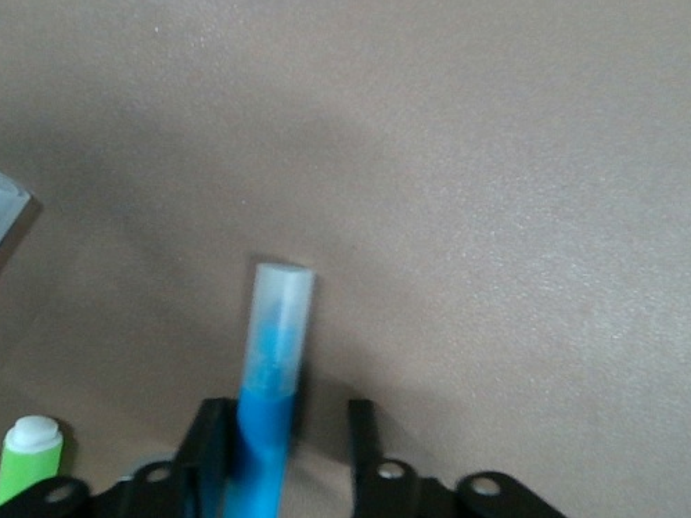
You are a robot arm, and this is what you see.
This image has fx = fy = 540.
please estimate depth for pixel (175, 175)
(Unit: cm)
15 centimetres
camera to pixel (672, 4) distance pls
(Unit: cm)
14 centimetres
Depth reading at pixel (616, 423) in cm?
16 centimetres
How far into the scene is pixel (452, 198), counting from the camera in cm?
15 centimetres
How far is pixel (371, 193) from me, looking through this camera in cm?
15 centimetres
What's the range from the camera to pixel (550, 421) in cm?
16 centimetres
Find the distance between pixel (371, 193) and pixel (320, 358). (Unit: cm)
5 centimetres
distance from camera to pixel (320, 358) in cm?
16 centimetres
